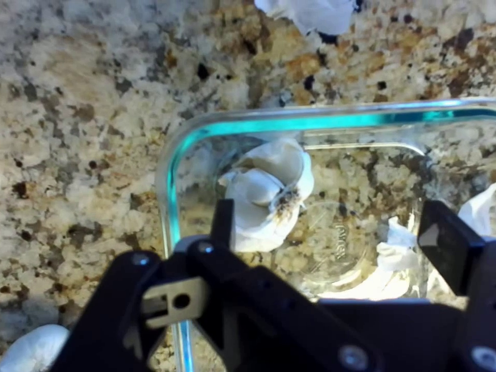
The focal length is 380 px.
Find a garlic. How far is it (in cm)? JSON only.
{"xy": [267, 181], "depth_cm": 18.4}
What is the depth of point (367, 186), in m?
0.222
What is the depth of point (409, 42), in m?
0.205
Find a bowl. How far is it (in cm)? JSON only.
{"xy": [400, 154], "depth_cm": 21.8}
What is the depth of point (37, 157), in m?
0.218
